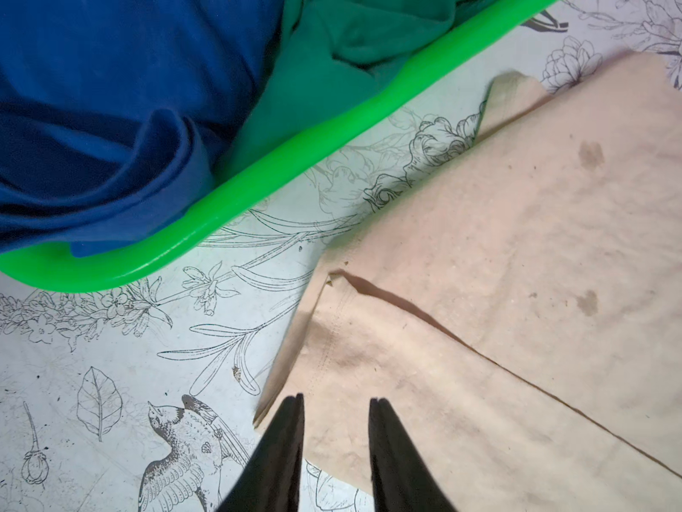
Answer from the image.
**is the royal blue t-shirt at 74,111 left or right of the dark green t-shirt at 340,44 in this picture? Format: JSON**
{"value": "left"}

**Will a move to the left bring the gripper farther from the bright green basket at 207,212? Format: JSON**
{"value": false}

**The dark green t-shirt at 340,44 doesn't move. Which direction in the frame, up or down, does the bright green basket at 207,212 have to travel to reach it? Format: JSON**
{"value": "up"}

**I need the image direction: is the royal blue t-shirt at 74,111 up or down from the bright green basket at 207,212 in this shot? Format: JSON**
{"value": "up"}

